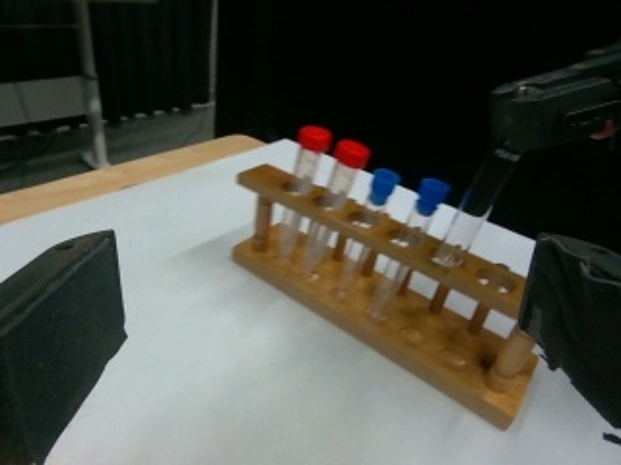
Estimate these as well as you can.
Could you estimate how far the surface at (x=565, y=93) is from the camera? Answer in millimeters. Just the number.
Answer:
188
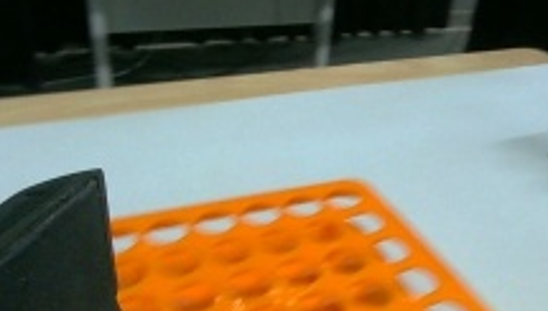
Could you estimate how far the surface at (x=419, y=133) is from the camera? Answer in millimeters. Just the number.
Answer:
460
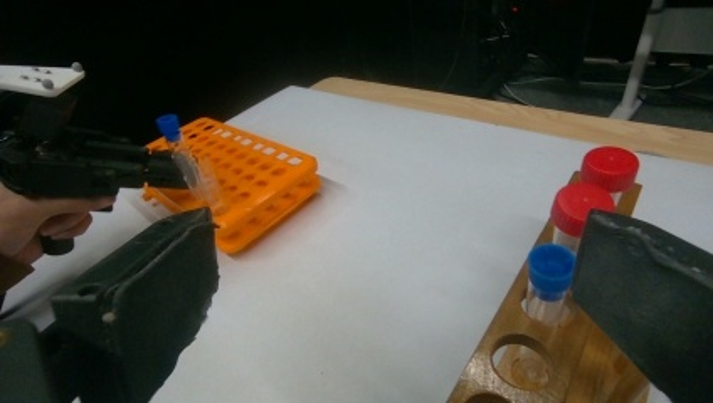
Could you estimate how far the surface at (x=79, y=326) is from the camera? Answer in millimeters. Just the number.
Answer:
56
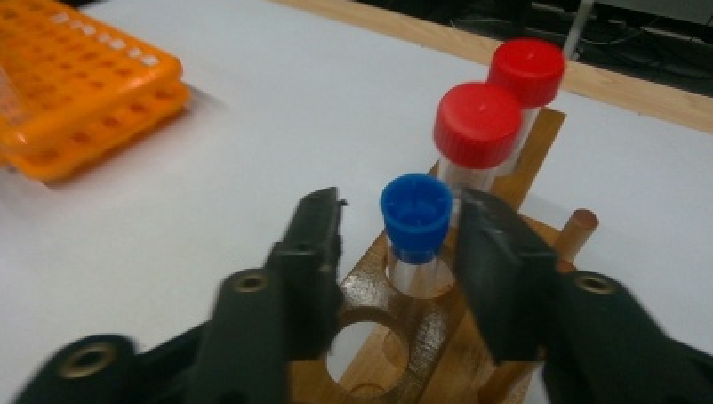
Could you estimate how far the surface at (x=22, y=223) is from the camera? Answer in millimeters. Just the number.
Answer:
246
